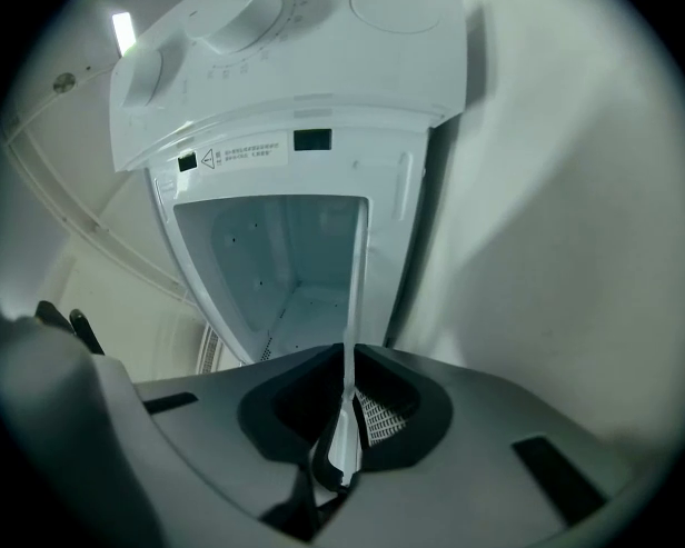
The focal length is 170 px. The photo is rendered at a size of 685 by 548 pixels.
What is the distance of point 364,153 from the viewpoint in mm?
79

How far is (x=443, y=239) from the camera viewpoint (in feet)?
0.34

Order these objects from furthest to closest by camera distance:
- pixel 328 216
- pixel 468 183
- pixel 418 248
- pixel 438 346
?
pixel 328 216
pixel 418 248
pixel 438 346
pixel 468 183

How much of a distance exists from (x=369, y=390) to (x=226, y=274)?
21.6 centimetres

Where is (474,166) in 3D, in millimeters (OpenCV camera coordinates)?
(68, -56, 63)

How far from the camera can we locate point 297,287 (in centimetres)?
44.8

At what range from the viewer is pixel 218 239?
181mm

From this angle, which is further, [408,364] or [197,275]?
[197,275]

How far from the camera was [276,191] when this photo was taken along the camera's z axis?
0.315 feet

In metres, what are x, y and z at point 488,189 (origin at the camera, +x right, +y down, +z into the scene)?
(0.067, -0.039, 0.057)

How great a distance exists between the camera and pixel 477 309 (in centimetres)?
7.1

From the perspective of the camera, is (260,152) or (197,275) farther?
(197,275)

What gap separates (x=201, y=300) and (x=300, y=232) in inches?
10.25

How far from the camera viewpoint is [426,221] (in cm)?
12.0

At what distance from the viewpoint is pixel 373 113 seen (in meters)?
0.06

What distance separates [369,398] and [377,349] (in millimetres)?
33

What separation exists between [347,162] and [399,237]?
56mm

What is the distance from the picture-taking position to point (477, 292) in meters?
0.07

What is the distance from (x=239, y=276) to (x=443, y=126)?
1.005ft

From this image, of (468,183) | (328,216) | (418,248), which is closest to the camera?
(468,183)

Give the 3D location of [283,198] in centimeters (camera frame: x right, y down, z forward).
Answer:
(-12.7, -15.9, 32.7)

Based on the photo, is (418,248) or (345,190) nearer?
(345,190)

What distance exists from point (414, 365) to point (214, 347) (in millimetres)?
3222
